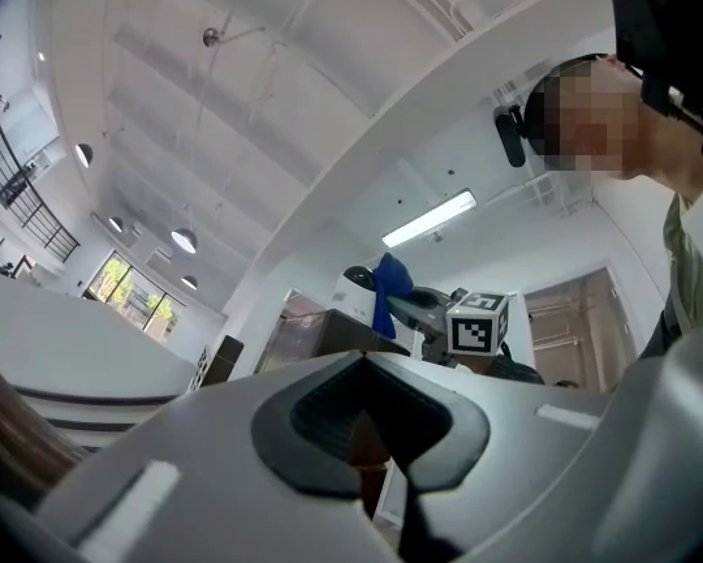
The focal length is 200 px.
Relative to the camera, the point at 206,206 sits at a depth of 3.68 meters.
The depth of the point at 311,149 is 2.32 meters.
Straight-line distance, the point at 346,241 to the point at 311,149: 1.80 meters.
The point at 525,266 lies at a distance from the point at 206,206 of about 5.86 meters.
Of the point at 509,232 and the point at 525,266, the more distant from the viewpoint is the point at 509,232.
